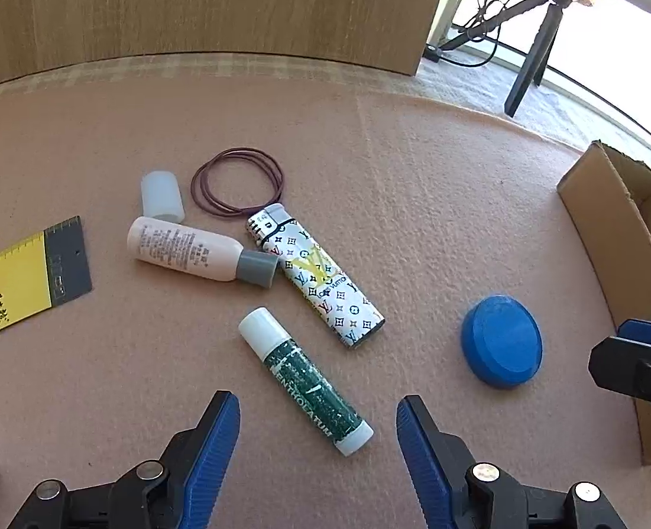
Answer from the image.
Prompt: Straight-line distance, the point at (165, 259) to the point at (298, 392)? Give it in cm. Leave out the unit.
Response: 8.3

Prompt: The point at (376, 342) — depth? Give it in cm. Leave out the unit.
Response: 16.7

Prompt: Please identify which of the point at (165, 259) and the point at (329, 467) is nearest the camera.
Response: point at (329, 467)

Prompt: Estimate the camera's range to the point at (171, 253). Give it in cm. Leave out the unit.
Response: 15.2

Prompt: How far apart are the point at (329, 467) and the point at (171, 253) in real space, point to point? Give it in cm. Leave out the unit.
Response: 11.5

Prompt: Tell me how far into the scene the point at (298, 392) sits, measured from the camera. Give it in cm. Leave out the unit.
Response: 13.5

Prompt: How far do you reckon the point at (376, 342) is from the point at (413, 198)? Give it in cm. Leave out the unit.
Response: 10.2

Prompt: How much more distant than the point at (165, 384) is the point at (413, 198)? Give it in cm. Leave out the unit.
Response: 8.7

